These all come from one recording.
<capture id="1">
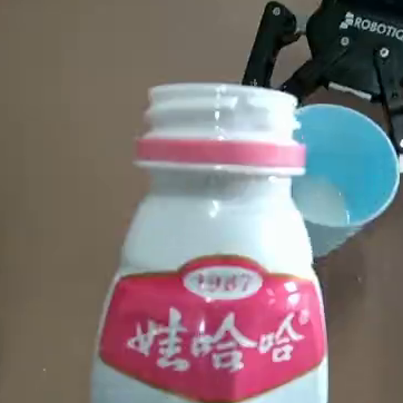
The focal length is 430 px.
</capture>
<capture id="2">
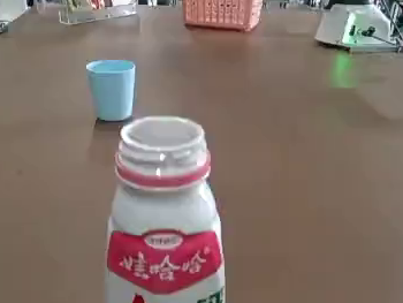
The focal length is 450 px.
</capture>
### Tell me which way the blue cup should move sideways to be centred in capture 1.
left

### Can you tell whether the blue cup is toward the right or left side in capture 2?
left

